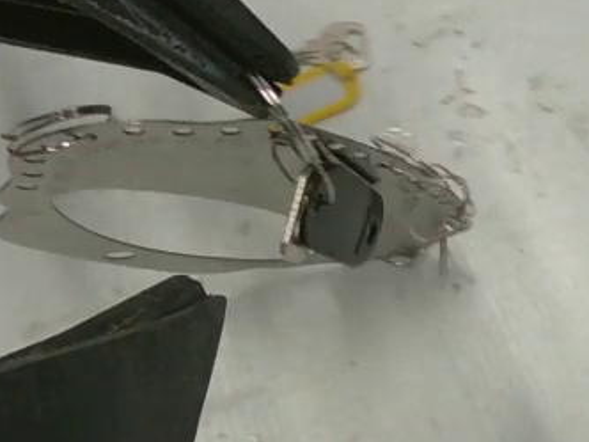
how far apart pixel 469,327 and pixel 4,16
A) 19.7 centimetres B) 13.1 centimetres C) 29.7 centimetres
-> A) 19.7 centimetres
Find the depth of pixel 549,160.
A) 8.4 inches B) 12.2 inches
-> B) 12.2 inches
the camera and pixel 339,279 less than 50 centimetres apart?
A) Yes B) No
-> A) Yes
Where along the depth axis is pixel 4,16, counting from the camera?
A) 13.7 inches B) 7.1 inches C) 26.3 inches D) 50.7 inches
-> B) 7.1 inches
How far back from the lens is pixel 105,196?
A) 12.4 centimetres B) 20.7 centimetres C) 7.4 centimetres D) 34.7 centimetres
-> D) 34.7 centimetres
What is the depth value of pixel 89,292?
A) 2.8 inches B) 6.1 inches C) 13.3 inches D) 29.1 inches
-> C) 13.3 inches
